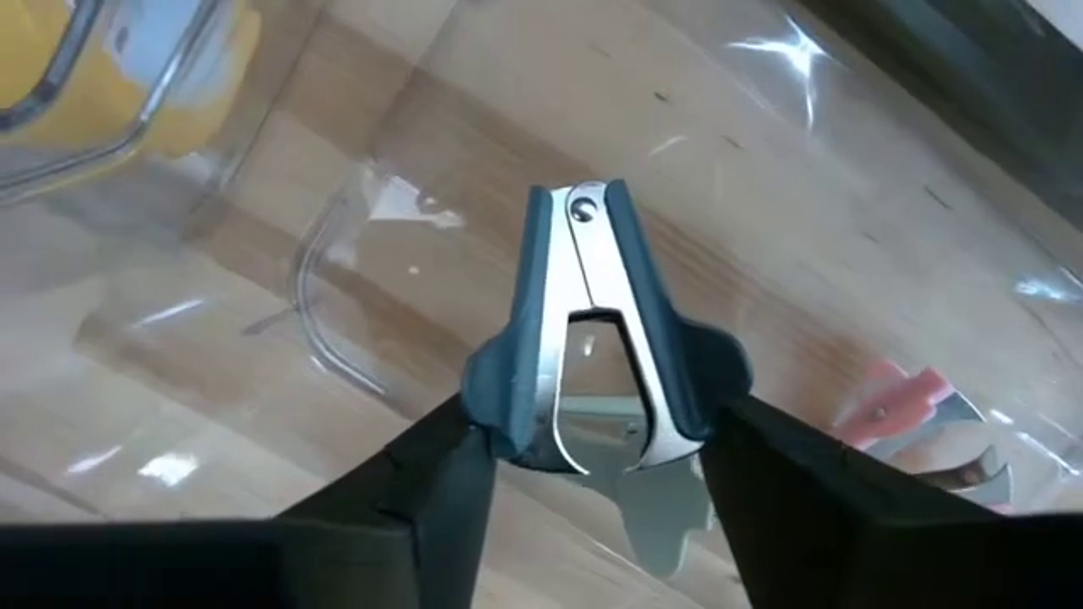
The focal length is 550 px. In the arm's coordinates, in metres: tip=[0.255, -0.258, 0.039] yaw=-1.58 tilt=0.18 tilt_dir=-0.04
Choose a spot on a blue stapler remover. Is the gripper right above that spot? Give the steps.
Blue stapler remover: pixel (591, 339)
Where the gripper would land: (603, 401)
Offset right in the image ≈ -0.003 m
Offset up in the image ≈ 0.015 m
Image right, in the arm's axes = (cos(yaw), sin(yaw)) = (cos(-1.58), sin(-1.58)) = (-0.009, -1.000)
Image up, in the arm's axes = (-sin(yaw), cos(yaw)) = (1.000, -0.009)
Move = offset right × image right + offset up × image up = -0.003 × (-0.009, -1.000) + 0.015 × (1.000, -0.009) = (0.015, 0.003) m
Goal = tip + move = (0.255, -0.258) + (0.015, 0.003) = (0.270, -0.255) m
Distance to move = √(0.015² + 0.003²) = 0.015 m
Lined up (within 0.02 m)? 0.015 < 0.02, so yes
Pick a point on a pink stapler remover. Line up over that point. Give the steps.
Pink stapler remover: pixel (916, 406)
Where the gripper would land: (603, 401)
Offset right in the image ≈ 0.092 m
Offset up in the image ≈ -0.017 m
Image right, in the arm's axes = (cos(yaw), sin(yaw)) = (cos(-1.58), sin(-1.58)) = (-0.009, -1.000)
Image up, in the arm's axes = (-sin(yaw), cos(yaw)) = (1.000, -0.009)
Move = offset right × image right + offset up × image up = 0.092 × (-0.009, -1.000) + (-0.017) × (1.000, -0.009) = (-0.018, -0.092) m
Goal = tip + move = (0.255, -0.258) + (-0.018, -0.092) = (0.237, -0.350) m
Distance to move = √((-0.018)² + (-0.092)²) = 0.094 m
Already lined up (within 0.02 m)? 0.094 ≥ 0.02, so no
